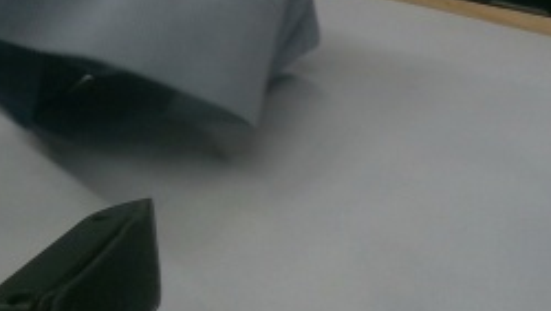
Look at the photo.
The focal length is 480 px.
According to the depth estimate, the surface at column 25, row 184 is 279 mm from the camera.
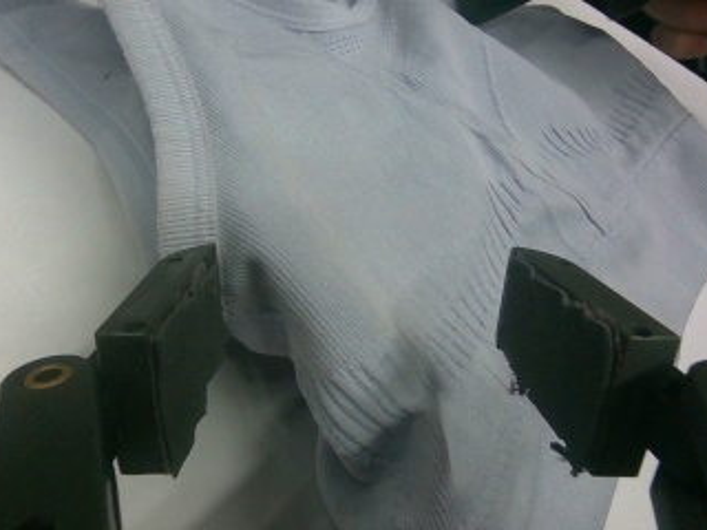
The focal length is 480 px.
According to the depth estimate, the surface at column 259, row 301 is 131 mm from the camera.
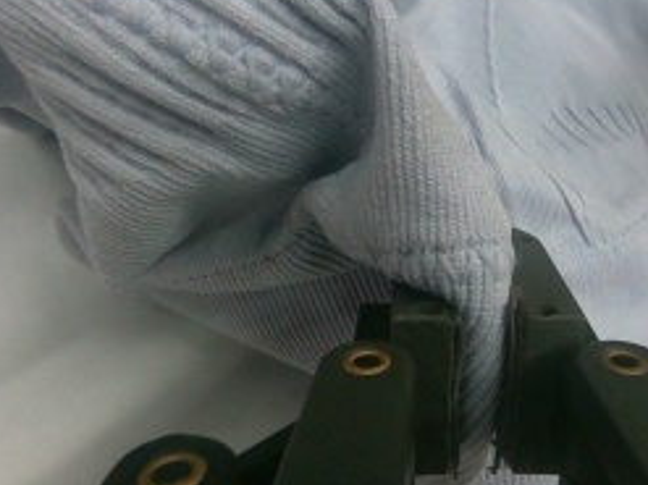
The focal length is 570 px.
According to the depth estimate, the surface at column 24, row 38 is 89 mm from the camera.
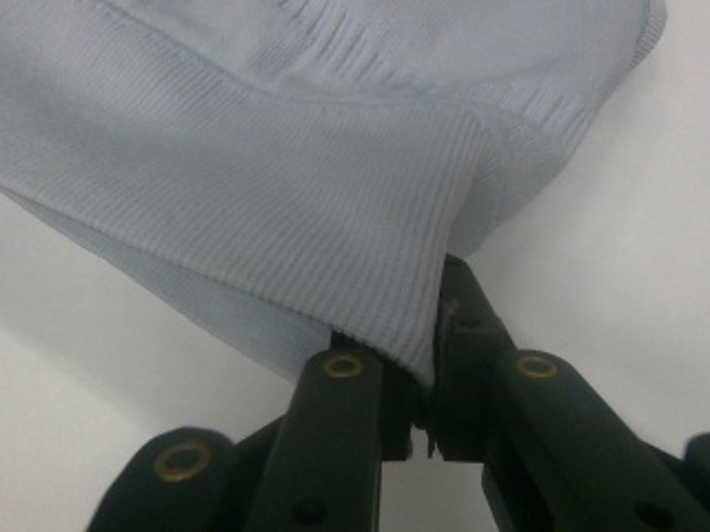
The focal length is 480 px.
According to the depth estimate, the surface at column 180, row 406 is 126 mm from the camera.
